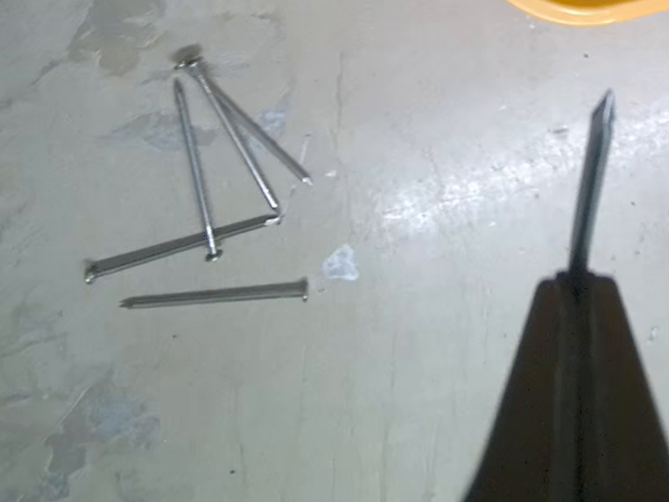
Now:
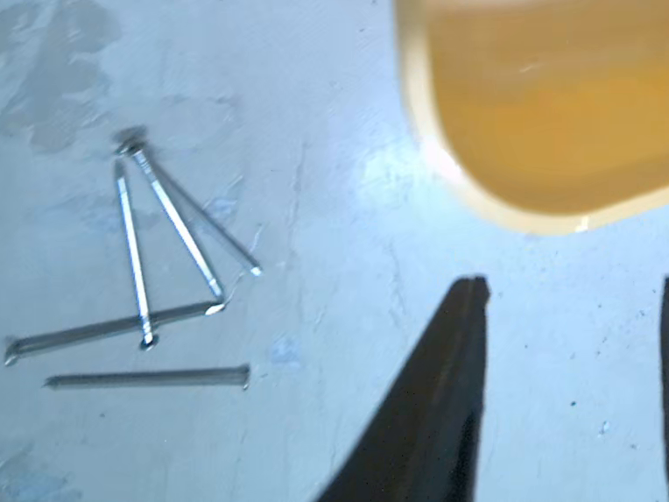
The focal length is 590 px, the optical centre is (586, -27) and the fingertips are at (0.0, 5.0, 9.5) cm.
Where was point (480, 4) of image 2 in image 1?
out of view
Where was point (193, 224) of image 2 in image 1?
[247, 138]
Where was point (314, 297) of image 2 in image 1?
[362, 205]
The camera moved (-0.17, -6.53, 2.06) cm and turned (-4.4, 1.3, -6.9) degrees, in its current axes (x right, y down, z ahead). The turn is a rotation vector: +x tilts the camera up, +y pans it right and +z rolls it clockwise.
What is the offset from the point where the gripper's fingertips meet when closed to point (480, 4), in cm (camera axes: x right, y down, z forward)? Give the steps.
Match in image 1: out of view, so can't triangulate
Depth by eye ≈ 22.7 cm
Right of the camera = (x − centre x) × depth / focal length = (480 − 586) × 22.7 / 590 = -4.1 cm
Down from the camera = (y − centre y) × depth / focal length = (4 − (-27)) × 22.7 / 590 = 1.2 cm
Offset = (right, down, depth) − fingertips = (-4.1, 1.2, 22.7) − (0.0, 5.0, 9.5) = (-4.1, -3.8, 13.2) cm
If I closed now, would that point be between the fingertips? no
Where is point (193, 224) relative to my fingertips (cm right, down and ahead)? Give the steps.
Match in image 1: (247, 138)
Lens distortion: small
With the camera's turn undone = (247, 138) rotated by (4.4, -1.3, 6.9) degrees = (220, 50)
Shift in y = 50 − 224 = -174 px
Pixels from centre = 50 − (-27) = 77 px
Depth = (focal length × move down − pixels from centre × move ahead) / shift = (590 × (-6.53) − 77 × 2.06) / (-174) = (-3852.7 − 158.62) / (-174) = -4011.32 / (-174) = 23.1 cm
Right of the camera ≈ -15.4 cm
Down from the camera ≈ 9.2 cm
Offset = (right, down, depth) − fingertips = (-15.4, 9.2, 23.1) − (0.0, 5.0, 9.5) = (-15.4, 4.2, 13.6) cm
If I closed now, would that point be between the fingertips? no
